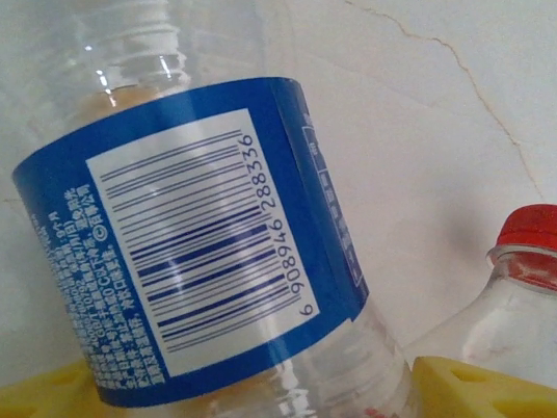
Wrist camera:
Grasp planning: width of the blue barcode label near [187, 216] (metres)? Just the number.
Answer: 0.051
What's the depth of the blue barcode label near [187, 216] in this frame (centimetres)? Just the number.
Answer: 6.1
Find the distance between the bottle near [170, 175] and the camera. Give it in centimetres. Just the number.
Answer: 6.1
